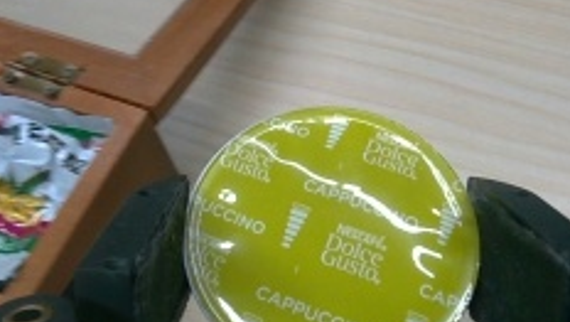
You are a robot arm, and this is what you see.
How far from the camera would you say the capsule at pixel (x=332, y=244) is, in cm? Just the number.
8.5

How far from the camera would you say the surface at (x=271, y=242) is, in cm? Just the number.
8.6

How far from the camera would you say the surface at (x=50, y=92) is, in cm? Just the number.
16.6

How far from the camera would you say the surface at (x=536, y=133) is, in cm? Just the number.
20.4

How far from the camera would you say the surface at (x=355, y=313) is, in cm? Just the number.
8.3

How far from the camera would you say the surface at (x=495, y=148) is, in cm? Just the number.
20.3

